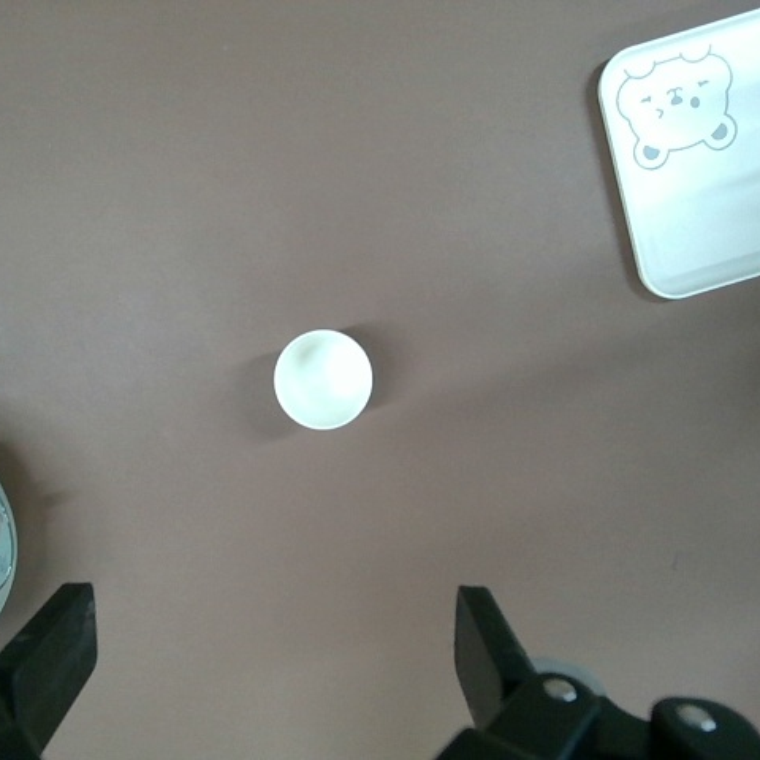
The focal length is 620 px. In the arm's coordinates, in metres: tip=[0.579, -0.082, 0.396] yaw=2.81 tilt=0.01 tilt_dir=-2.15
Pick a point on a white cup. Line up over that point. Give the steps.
White cup: at (325, 371)
Where the gripper would land: (302, 421)
Gap right in the picture ≈ 0.021 m
Gap up in the picture ≈ 0.047 m
Picture right, in the arm's axes = (cos(yaw), sin(yaw)) = (cos(2.81), sin(2.81)) = (-0.946, 0.326)
Picture up, in the arm's axes = (-sin(yaw), cos(yaw)) = (-0.326, -0.946)
Move = gap right * picture right + gap up * picture up = 0.021 * (-0.946, 0.326) + 0.047 * (-0.326, -0.946) = (-0.035, -0.038) m
New position = tip + move = (0.579, -0.082) + (-0.035, -0.038) = (0.544, -0.120) m
Distance to move = sqrt((-0.035)^2 + (-0.038)^2) = 0.052 m
Lined up to begin with (within 0.02 m)? 0.052 >= 0.02, so no
